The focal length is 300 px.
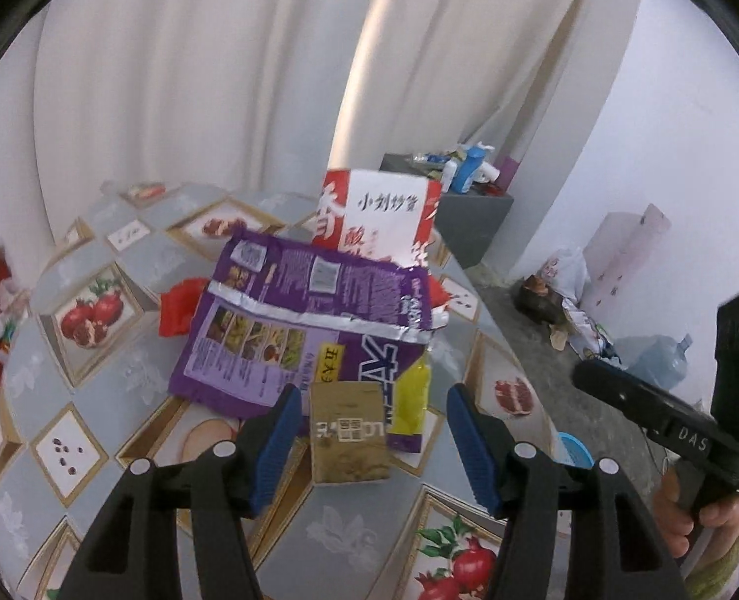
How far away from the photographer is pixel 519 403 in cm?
28.9

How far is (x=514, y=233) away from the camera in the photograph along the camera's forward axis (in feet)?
4.212

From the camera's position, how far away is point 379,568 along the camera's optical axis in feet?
0.489

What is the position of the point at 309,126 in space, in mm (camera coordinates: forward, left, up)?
(846, 191, 561)

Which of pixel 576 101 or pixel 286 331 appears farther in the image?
pixel 576 101

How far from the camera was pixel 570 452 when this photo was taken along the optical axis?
22.42 inches

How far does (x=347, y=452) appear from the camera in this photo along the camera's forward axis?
0.183 meters

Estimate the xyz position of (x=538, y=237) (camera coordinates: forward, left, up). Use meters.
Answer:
(1.216, -0.772, 0.299)

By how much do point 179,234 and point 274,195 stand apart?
17.6 centimetres

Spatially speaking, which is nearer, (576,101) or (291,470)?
(291,470)

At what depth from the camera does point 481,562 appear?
160mm

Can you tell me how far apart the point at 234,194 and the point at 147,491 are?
47.4cm

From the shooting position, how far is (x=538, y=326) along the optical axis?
1230 millimetres

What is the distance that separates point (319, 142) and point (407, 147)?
13.97 inches

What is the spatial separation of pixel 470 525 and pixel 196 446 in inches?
8.85

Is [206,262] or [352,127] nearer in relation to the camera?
[206,262]

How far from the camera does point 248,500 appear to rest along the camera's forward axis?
2.27 inches

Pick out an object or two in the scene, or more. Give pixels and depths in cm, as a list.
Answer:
- red wrapper (179,307): 22.2 cm
- torn purple snack bag (292,327): 24.7 cm
- counter (125,263): 27.7 cm
- red-and-white bag (385,216): 31.7 cm
- yellow scrap (412,395): 23.7 cm
- small gold carton (348,440): 18.8 cm
